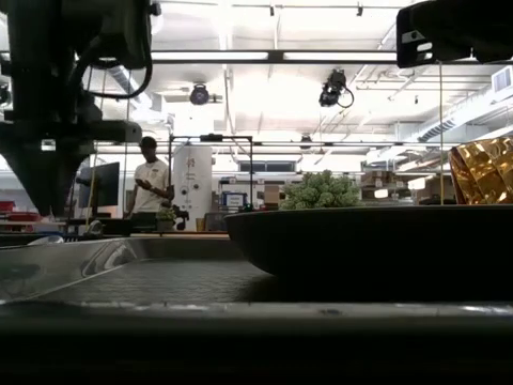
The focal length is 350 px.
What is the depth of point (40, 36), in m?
0.315
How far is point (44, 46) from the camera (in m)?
0.318
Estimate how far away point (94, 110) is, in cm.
39.7
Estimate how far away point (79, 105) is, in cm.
36.7
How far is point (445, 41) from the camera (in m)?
0.263
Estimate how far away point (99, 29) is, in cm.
30.2
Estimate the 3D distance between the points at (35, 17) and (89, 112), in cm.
9.8
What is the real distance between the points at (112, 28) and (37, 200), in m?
0.182
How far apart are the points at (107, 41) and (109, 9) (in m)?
0.026
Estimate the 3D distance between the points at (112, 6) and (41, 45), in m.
0.079
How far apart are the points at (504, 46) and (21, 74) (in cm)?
39.3
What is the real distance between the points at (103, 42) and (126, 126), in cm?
7.6
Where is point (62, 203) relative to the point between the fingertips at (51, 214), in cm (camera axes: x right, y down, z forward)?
1.3, -1.1, -0.3
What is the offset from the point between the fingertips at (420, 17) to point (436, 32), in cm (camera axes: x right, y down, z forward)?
1.4, 0.8, 0.5
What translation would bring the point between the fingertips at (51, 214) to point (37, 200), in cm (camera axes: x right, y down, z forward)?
-0.7, -1.5, -1.3
